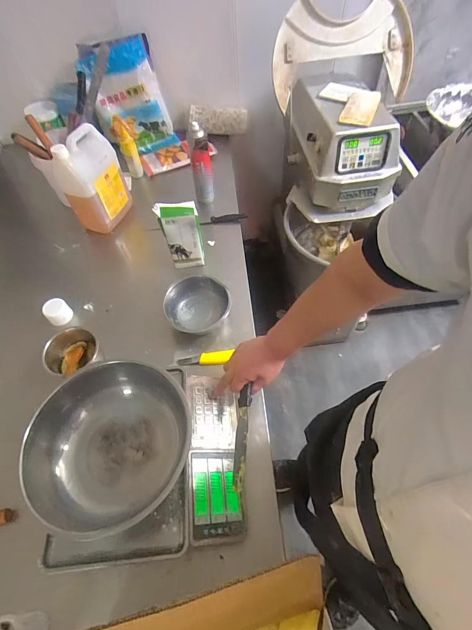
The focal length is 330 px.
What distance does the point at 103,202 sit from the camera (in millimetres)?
1029

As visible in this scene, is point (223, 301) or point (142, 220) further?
point (142, 220)

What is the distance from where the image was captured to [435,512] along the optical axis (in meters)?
0.248

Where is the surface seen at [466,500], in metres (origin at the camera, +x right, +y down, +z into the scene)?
(0.155, 0.125, 0.220)

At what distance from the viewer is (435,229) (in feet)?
0.808

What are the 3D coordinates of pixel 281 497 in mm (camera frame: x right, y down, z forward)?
(194, 773, 1387)

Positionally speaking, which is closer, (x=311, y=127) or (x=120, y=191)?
(x=120, y=191)

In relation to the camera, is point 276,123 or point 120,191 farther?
point 276,123

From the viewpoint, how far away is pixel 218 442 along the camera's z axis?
70.0cm

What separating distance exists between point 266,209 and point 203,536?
1724 millimetres

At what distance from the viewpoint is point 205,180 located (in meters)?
1.137

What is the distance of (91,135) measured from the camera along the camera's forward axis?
892mm

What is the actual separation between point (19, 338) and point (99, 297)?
0.843 feet

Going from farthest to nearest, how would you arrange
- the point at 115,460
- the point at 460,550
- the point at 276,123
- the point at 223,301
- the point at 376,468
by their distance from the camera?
the point at 276,123
the point at 223,301
the point at 115,460
the point at 376,468
the point at 460,550

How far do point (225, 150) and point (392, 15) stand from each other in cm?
73.0

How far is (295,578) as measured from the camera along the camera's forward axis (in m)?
0.418

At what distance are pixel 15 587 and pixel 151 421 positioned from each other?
1.279 ft

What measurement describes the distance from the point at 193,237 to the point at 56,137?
61.8 cm

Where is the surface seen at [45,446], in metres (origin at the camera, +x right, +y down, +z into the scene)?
(-0.313, 0.216, 0.537)

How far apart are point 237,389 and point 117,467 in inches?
10.72

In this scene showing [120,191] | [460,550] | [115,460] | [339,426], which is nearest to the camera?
[460,550]

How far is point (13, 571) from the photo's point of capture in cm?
63.1

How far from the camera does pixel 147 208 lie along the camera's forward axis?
124.0cm
